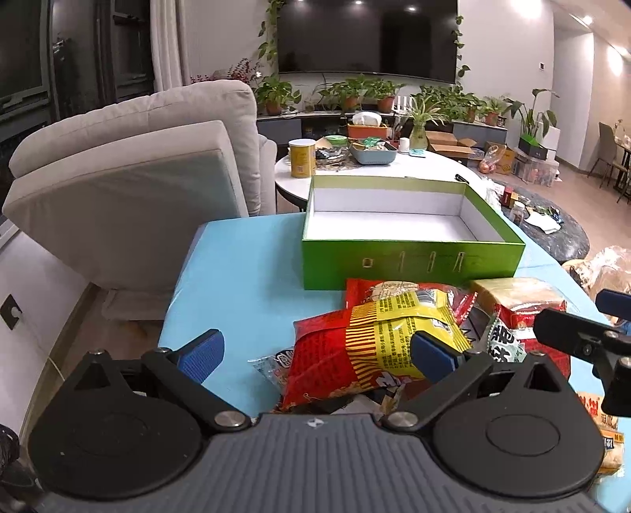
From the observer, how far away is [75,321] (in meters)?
0.906

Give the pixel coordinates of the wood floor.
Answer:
(584, 205)

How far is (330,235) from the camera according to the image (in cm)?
45.4

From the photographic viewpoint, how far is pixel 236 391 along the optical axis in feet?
0.798

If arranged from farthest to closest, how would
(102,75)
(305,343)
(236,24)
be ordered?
(236,24), (102,75), (305,343)

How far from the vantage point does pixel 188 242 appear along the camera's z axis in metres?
0.587

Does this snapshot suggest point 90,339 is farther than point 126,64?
No

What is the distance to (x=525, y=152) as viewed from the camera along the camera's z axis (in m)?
2.100

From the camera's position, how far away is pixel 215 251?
42.1 cm

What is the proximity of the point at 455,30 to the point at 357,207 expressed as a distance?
2718 millimetres

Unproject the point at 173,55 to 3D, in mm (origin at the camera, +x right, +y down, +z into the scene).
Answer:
(-1054, -1546, 1599)

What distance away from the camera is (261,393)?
243mm

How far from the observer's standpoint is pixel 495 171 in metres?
2.294

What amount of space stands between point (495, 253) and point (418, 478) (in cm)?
33.9

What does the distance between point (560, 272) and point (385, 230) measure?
314 millimetres

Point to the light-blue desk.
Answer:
(237, 268)

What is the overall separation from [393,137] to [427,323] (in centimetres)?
123.8

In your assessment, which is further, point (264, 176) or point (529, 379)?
point (264, 176)

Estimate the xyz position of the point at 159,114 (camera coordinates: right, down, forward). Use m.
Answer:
(-0.278, -0.266, 0.424)
